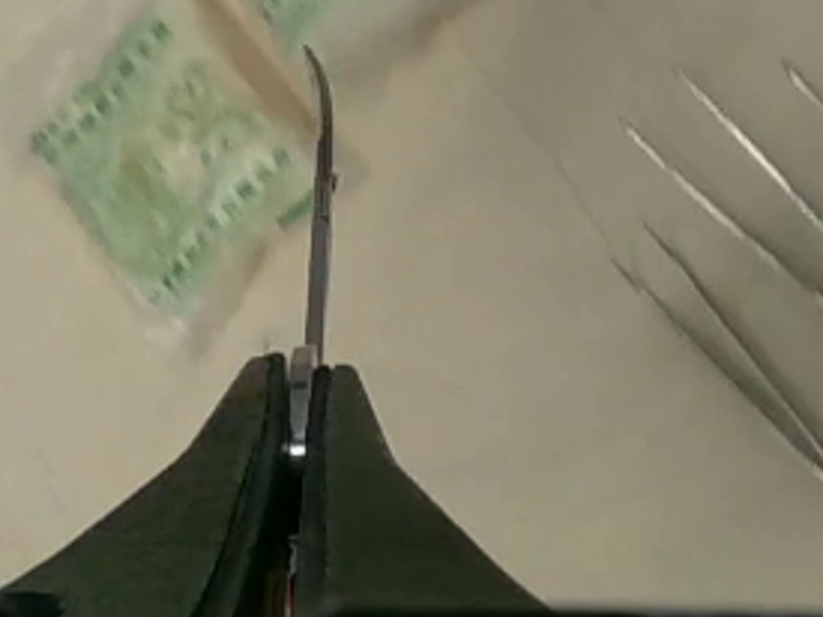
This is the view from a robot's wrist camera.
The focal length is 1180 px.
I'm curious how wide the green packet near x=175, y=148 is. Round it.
about 8 cm
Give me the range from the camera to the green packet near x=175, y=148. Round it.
about 37 cm
